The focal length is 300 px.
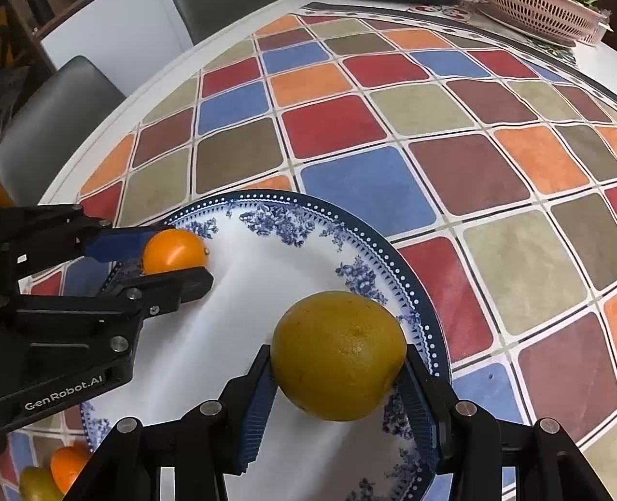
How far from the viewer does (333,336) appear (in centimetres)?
8.7

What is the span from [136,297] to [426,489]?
14.4 centimetres

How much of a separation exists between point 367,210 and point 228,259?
0.277 ft

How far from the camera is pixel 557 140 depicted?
6.85 inches

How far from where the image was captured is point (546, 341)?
0.373 ft

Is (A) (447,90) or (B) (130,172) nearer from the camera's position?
(A) (447,90)

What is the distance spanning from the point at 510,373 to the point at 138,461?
0.15 meters

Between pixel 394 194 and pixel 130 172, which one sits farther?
pixel 130 172

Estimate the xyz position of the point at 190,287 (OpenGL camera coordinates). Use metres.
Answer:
(-0.058, -0.017, -0.136)

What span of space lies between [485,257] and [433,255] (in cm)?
3.1

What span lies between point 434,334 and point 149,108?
378mm

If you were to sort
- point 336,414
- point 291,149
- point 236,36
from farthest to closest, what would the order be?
point 236,36 → point 291,149 → point 336,414

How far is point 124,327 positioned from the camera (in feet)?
0.31

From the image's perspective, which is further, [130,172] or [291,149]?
[130,172]

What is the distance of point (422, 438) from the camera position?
66 millimetres

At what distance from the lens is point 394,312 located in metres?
0.13

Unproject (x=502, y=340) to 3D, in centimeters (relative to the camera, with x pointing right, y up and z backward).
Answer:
(9.6, -4.4, -12.1)

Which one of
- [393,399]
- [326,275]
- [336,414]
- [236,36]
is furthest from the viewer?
[236,36]

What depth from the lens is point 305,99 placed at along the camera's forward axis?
0.775 feet

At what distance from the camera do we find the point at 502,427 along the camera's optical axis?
58mm

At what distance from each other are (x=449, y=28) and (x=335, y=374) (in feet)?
1.47

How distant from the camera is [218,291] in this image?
159 millimetres

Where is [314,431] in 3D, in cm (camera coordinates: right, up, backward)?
(0.1, -8.1, -11.7)
